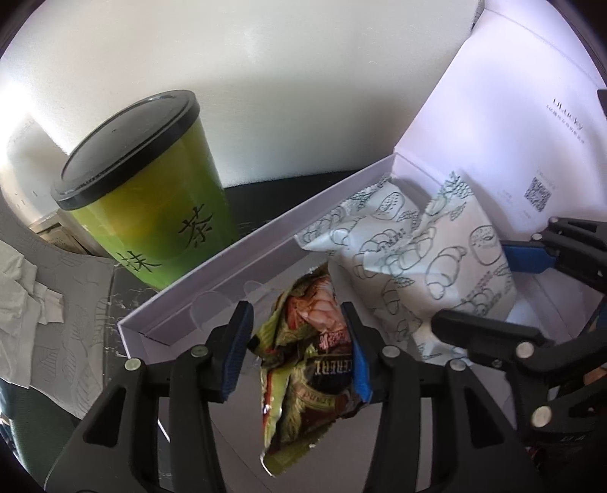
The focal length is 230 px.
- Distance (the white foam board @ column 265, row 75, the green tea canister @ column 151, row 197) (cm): 10.3
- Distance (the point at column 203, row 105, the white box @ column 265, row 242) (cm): 9.9
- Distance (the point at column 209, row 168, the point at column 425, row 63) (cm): 18.3
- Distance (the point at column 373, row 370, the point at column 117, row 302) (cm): 21.2
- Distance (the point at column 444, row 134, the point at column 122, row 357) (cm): 30.9
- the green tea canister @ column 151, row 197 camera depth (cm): 7.7
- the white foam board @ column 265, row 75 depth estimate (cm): 11.8
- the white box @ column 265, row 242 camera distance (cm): 13.2
